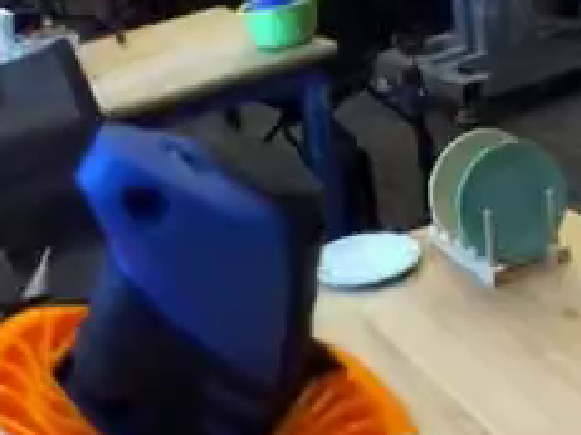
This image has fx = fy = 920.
I'm trying to figure out if the point at x=547, y=164 or the point at x=448, y=380 is closer to the camera. Which? Answer in a sentence. Pretty sure it's the point at x=448, y=380.
Is it the case that the point at x=368, y=101 is closer to the camera than the point at x=44, y=214? (Y/N) N
What's the depth to the point at x=552, y=214? Roughly is fine. Tell me briefly. About 91cm from the camera.
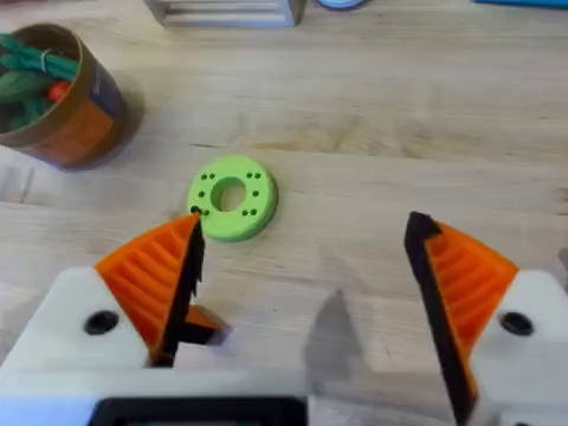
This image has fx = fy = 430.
I'm trying to figure out if the point at x=236, y=24 or the point at x=367, y=275 is closer to the camera. Which? Answer in a sentence. Pretty sure it's the point at x=367, y=275.
Is it the case that the point at x=399, y=265 is closer to the camera than the point at x=217, y=52? (Y/N) Y
What's the depth to the point at x=120, y=226? Roughly is fine. Tell me briefly. About 47cm from the camera.
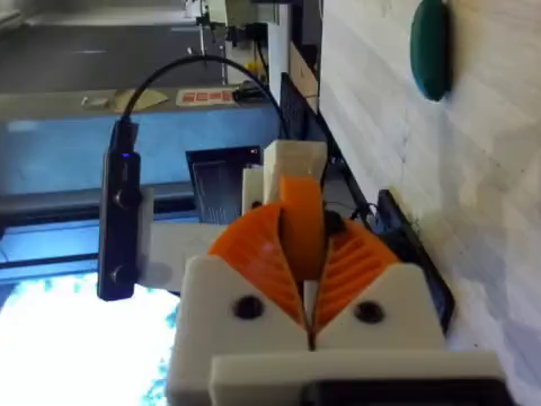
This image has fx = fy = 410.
I'm trying to figure out if the point at x=70, y=262 or the point at x=272, y=16 is closer to the camera. Which? Answer in a sentence. Pretty sure it's the point at x=272, y=16.
Is it the case that the point at x=479, y=218 is closer to the camera than the point at x=274, y=45? (Y/N) Y
What's the depth to the point at x=210, y=42? Roughly is fine. Tell me briefly. About 643cm from the camera.
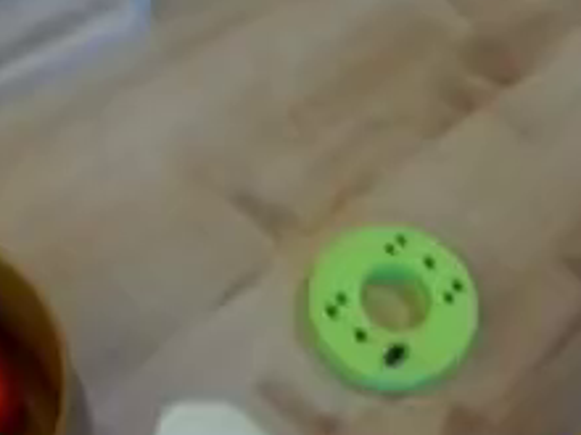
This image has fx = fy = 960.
I'm trying to figure out if the point at x=400, y=425 or the point at x=231, y=117 is closer to the camera. Which? Answer in a sentence. Pretty sure it's the point at x=400, y=425.
Is it the case that the point at x=56, y=235 is closer to the camera than the point at x=413, y=9? (Y/N) Y
What's the depth to the point at x=159, y=336? Roughly is fine. Tell me briefly. About 49cm from the camera.
